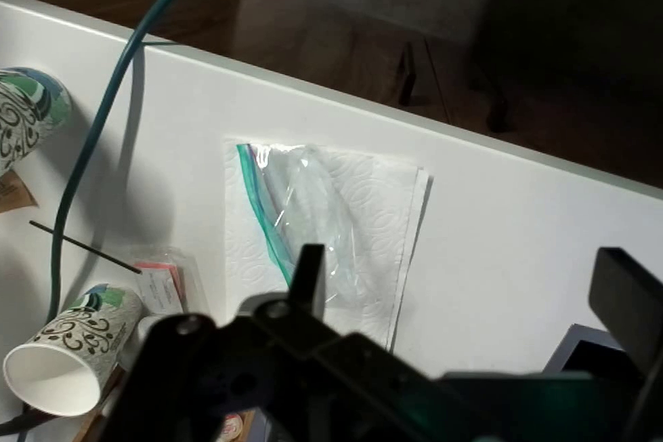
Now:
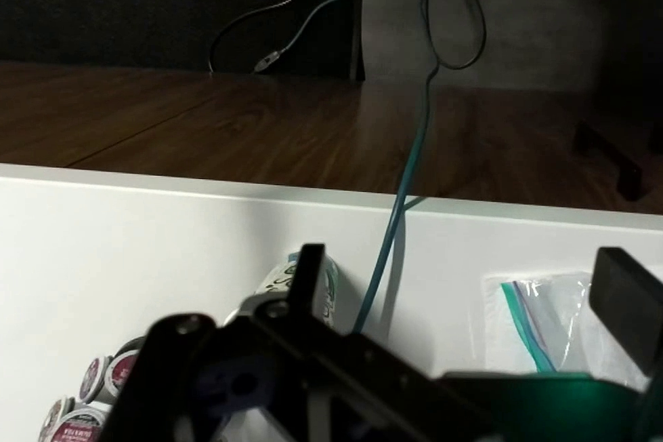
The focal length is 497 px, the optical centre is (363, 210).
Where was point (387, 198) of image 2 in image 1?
[130, 32]
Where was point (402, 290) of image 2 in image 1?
[140, 137]
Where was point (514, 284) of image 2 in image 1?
[248, 147]
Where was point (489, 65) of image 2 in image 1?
out of view
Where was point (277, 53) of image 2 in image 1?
out of view
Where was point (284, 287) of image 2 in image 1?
out of view
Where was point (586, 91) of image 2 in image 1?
[464, 45]
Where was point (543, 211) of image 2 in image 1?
[294, 80]
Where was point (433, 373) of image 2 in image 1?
[171, 236]
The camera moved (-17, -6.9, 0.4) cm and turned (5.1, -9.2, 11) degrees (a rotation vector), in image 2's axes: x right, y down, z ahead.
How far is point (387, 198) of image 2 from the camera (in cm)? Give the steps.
Match in image 1: (130, 32)
Lens distortion: small
With the camera's turn undone = (130, 32) rotated by (-5.1, 9.2, -11) degrees = (202, 126)
Shift in x = 202 - 387 = -185 px
Pixels from centre = 202 - 363 = -161 px
Depth = (focal length × move right - pixels from centre × move ahead) / shift = (497 × (-17) - (-161) × 0.4) / (-185) = (-8449 - (-64.4)) / (-185) = -8384.6 / (-185) = 45.3 cm
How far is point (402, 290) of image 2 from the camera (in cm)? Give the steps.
Match in image 1: (140, 137)
Lens distortion: small
With the camera's turn undone = (140, 137) rotated by (-5.1, 9.2, -11) degrees = (226, 218)
Shift in x = 226 - 402 = -176 px
Pixels from centre = 226 - 363 = -137 px
Depth = (focal length × move right - pixels from centre × move ahead) / shift = (497 × (-17) - (-137) × 0.4) / (-176) = (-8449 - (-54.8)) / (-176) = -8394.2 / (-176) = 47.7 cm
